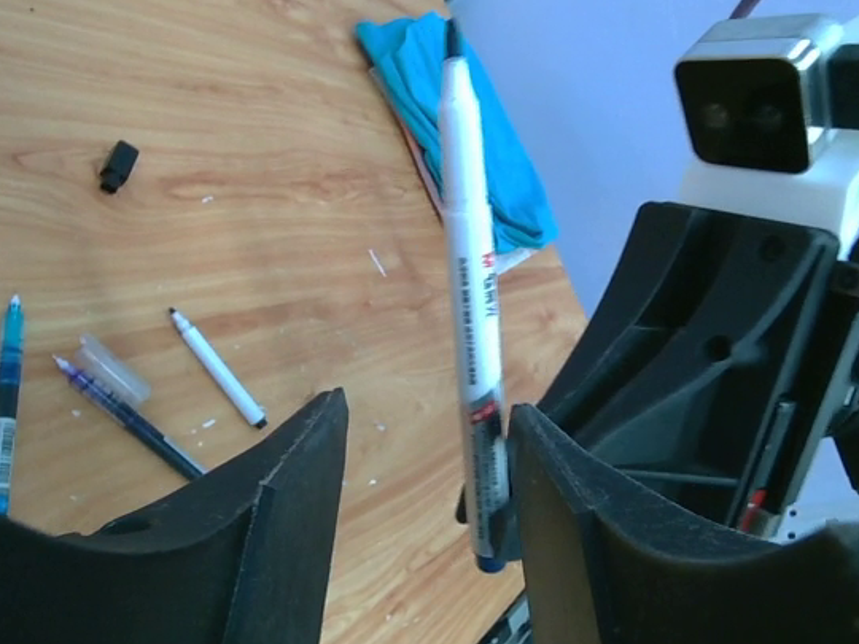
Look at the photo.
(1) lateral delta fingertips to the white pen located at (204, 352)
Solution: left 13.0 cm
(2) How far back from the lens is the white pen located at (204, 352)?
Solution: 35.4 cm
